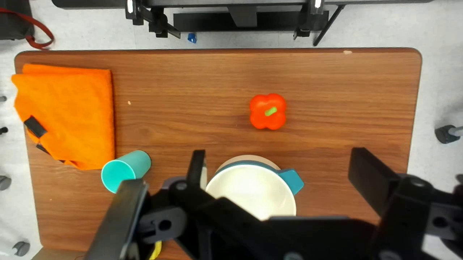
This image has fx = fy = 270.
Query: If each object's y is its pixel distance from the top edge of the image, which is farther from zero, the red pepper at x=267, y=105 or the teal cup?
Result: The teal cup.
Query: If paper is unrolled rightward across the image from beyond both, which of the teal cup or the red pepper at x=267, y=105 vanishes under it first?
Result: The teal cup.
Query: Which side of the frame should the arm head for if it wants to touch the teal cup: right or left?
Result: Left.
